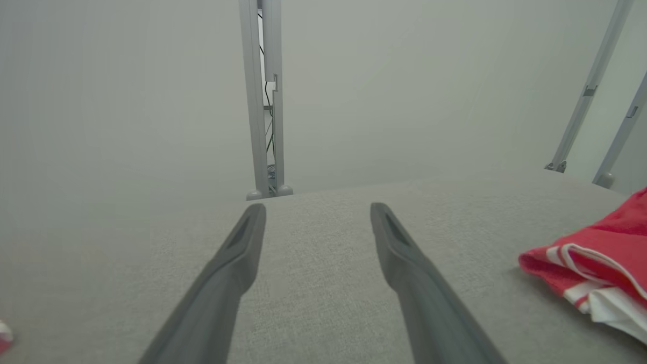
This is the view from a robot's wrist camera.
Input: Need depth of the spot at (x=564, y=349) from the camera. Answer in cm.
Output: 16.7 cm
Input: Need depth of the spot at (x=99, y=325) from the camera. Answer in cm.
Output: 17.2 cm
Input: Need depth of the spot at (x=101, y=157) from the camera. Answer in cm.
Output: 49.4 cm
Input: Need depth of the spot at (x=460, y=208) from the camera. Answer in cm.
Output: 33.8 cm
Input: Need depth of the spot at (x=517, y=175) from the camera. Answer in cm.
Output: 47.6 cm
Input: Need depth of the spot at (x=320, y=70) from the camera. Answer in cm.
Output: 56.7 cm
